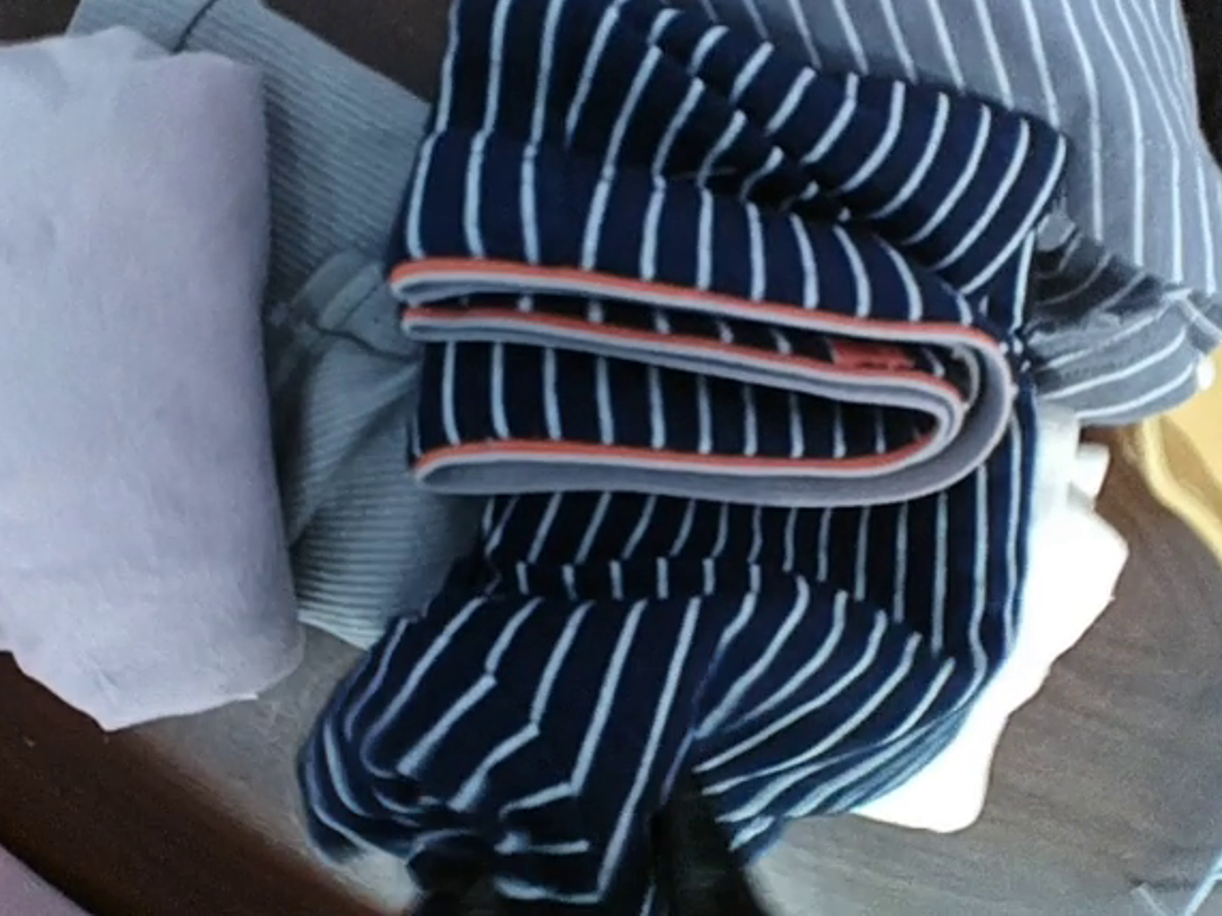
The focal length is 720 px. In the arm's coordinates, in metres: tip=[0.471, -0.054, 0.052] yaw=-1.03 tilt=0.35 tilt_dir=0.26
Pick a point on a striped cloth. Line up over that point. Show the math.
Striped cloth: at (1030, 1)
Spot straight below the gripper: (570, 673)
Error right in the picture ≈ 0.062 m
Error up in the picture ≈ 0.113 m
Picture right, in the arm's axes = (cos(yaw), sin(yaw)) = (cos(-1.03), sin(-1.03)) = (0.515, -0.857)
Picture up, in the arm's axes = (-sin(yaw), cos(yaw)) = (0.857, 0.515)
Move = error right · picture right + error up · picture up = 0.062 · (0.515, -0.857) + 0.113 · (0.857, 0.515) = (0.129, 0.005) m
Target = tip + move = (0.471, -0.054) + (0.129, 0.005) = (0.600, -0.049) m
Distance to move = √(0.129² + 0.005²) = 0.129 m
Lined up before the move (within 0.02 m)? 0.129 ≥ 0.02, so no
